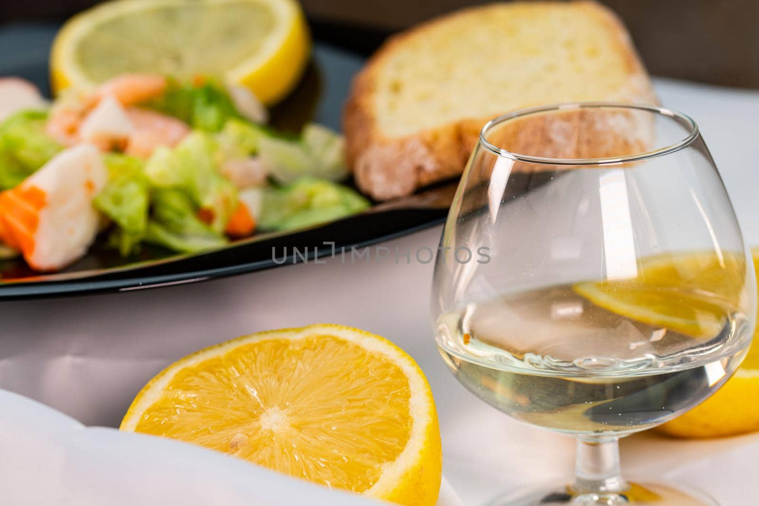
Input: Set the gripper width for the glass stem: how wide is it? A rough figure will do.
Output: Something like 1 centimetre.
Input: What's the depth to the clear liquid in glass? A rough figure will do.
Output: Close to 25 centimetres.
